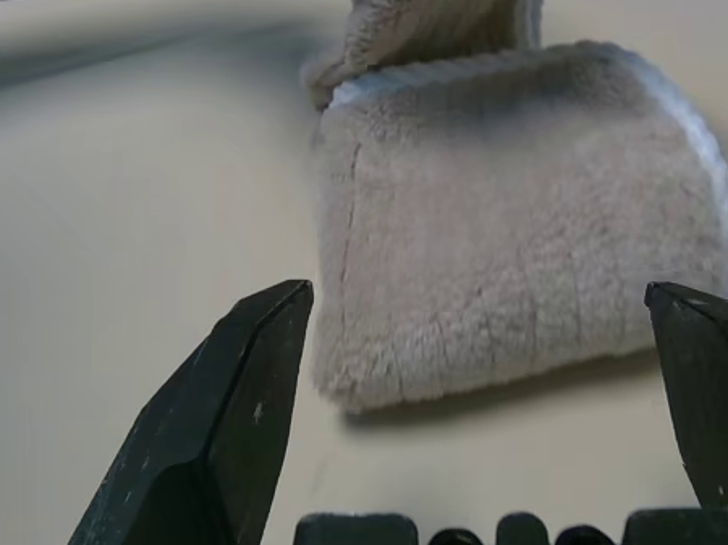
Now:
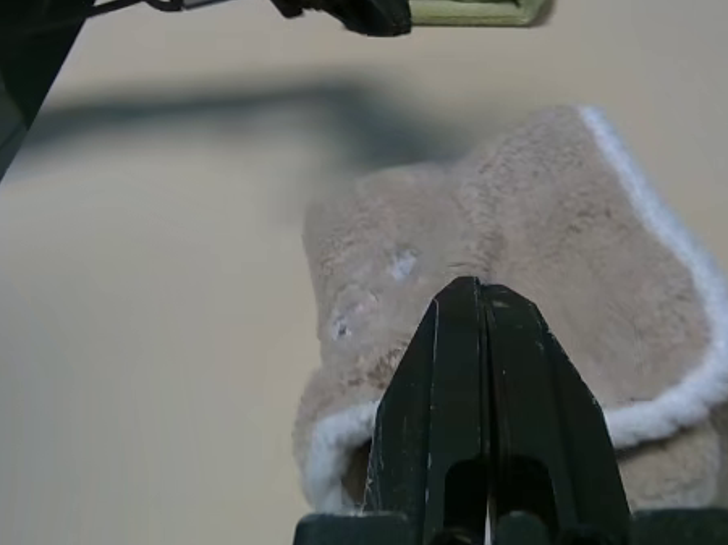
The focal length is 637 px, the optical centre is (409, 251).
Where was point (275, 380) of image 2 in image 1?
[248, 260]
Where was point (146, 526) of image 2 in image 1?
[135, 396]
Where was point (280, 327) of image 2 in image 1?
[246, 213]
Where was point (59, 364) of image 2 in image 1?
[17, 262]
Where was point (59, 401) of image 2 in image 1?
[23, 295]
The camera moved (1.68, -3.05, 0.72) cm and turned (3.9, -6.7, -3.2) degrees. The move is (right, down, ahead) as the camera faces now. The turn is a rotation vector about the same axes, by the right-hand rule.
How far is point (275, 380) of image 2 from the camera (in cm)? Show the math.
Match in image 1: (248, 260)
Lens distortion: small
With the camera's turn undone = (248, 260) rotated by (-3.9, 6.7, 3.2) degrees = (324, 296)
Parallax in y = 296 - 380 = -84 px
Pixels from centre = 296 - 251 = 45 px
Depth = (focal length * move down - pixels from centre * move ahead) / parallax = (637 * (-3.05) - 45 * 0.72) / (-84) = (-1942.85 - 32.4) / (-84) = -1975.25 / (-84) = 23.5 cm
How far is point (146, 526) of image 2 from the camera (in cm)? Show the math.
Match in image 1: (135, 396)
Lens distortion: small
With the camera's turn undone = (135, 396) rotated by (-3.9, 6.7, 3.2) degrees = (207, 422)
Parallax in y = 422 - 526 = -104 px
Pixels from centre = 422 - 251 = 171 px
Depth = (focal length * move down - pixels from centre * move ahead) / parallax = (637 * (-3.05) - 171 * 0.72) / (-104) = (-1942.85 - 123.12) / (-104) = -2065.97 / (-104) = 19.9 cm
